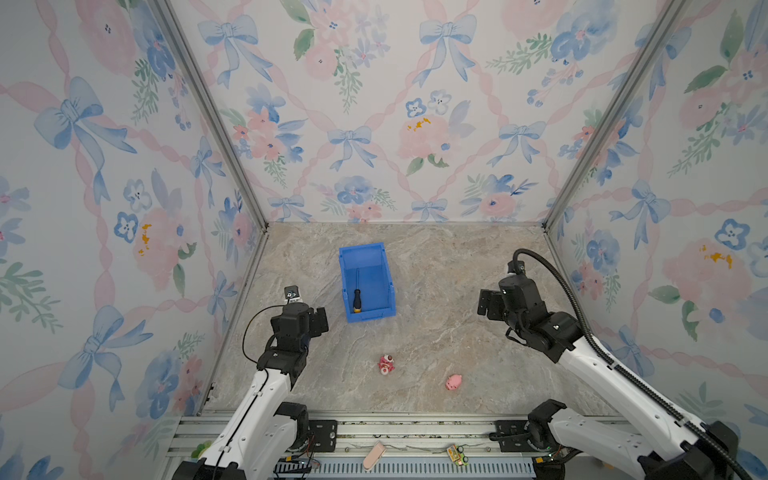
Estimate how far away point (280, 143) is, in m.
0.989
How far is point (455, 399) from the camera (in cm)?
81.6
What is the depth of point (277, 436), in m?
0.587
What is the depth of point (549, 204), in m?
1.187
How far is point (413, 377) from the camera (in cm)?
85.3
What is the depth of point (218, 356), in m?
0.938
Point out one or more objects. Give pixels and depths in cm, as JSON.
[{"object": "pink oblong toy", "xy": [377, 453], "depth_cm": 71.1}, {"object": "green yellow small toy", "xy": [455, 452], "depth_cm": 71.2}, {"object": "pink pig toy", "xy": [453, 382], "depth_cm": 82.3}, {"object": "red white small toy", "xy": [386, 365], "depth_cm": 82.9}]
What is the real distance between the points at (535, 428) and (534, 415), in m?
0.026
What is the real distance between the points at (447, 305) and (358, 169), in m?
0.568
